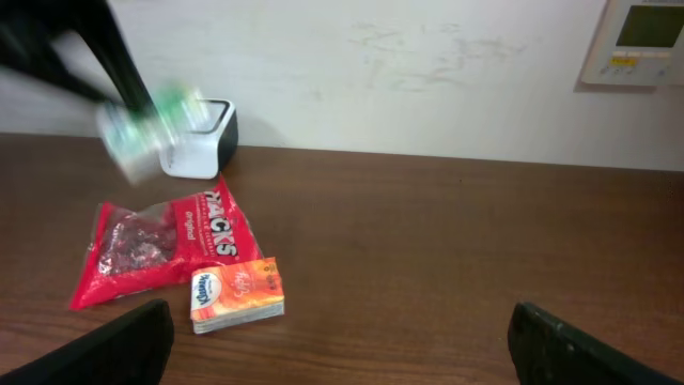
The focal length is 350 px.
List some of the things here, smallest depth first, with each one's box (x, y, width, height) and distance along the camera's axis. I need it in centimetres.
1. orange tissue pack: [191, 258, 93, 76], 29.2 cm
2. red snack bag: [69, 179, 194, 131], 33.3 cm
3. white wall thermostat: [581, 0, 103, 86], 51.6 cm

